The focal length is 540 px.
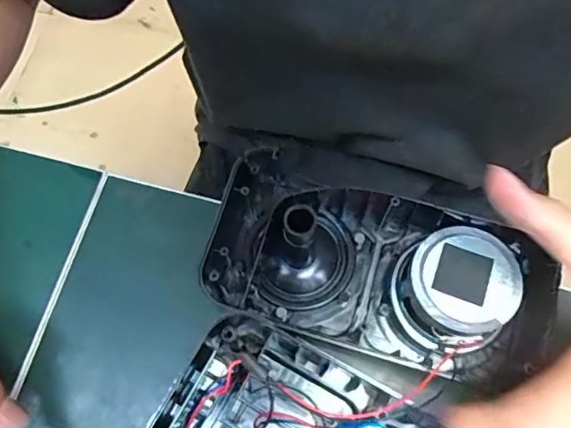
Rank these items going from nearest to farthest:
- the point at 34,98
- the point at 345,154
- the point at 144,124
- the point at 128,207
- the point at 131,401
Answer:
the point at 131,401 < the point at 128,207 < the point at 345,154 < the point at 34,98 < the point at 144,124

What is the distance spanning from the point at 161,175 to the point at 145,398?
100.9cm

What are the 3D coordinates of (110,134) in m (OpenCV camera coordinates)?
(-0.406, -0.184, 1.240)

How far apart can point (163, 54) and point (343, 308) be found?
0.391 meters

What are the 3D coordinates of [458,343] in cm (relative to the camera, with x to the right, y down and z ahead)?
(8.9, 6.7, 28.0)

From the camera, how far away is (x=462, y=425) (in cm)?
18.9

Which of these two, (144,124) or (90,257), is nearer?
(90,257)

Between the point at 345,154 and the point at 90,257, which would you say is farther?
the point at 345,154

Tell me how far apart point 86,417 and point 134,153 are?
102.5cm

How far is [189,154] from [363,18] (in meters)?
0.991

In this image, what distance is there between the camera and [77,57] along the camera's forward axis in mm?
511

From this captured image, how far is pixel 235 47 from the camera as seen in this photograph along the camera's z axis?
0.379 metres

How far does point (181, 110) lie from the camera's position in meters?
1.235

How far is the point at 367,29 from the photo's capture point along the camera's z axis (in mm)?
323

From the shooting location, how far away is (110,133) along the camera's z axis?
4.068 feet

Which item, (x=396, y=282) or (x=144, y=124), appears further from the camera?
(x=144, y=124)

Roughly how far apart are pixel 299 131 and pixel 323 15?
0.434 feet

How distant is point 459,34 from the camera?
312 millimetres

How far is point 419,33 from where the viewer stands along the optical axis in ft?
1.024

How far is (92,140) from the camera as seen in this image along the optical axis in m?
1.234

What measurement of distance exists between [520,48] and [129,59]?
392 mm

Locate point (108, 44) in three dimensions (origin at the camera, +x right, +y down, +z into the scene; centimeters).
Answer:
(-17.0, -16.3, 51.6)

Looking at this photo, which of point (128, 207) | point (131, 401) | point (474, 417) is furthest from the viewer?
point (128, 207)
